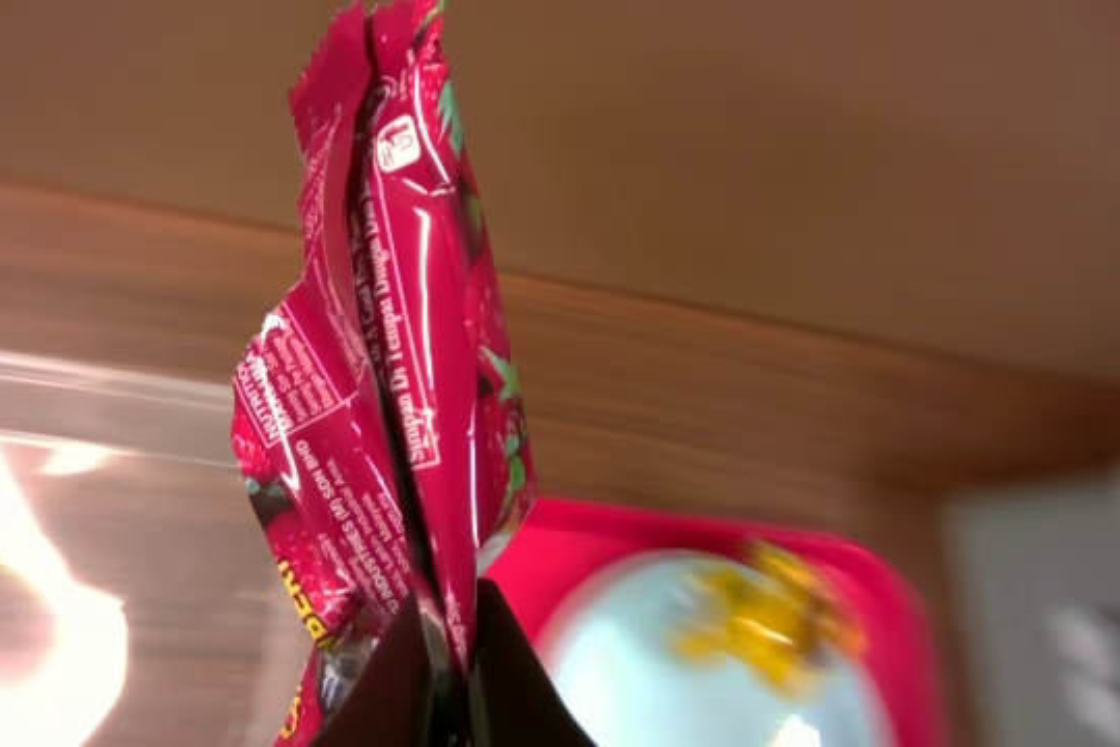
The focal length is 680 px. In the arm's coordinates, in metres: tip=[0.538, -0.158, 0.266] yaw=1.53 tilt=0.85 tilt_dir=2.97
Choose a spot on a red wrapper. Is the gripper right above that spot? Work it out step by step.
Red wrapper: at (388, 395)
Where the gripper would land: (378, 636)
Error right in the image ≈ -0.012 m
Error up in the image ≈ 0.025 m
Image right, in the arm's axes = (cos(yaw), sin(yaw)) = (cos(1.53), sin(1.53)) = (0.041, 0.999)
Image up, in the arm's axes = (-sin(yaw), cos(yaw)) = (-0.999, 0.041)
Move = error right * image right + error up * image up = -0.012 * (0.041, 0.999) + 0.025 * (-0.999, 0.041) = (-0.025, -0.011) m
Goal = tip + move = (0.538, -0.158) + (-0.025, -0.011) = (0.513, -0.169) m
Distance to move = sqrt((-0.025)^2 + (-0.011)^2) = 0.027 m
Lined up (within 0.02 m)? 0.027 >= 0.02, so no
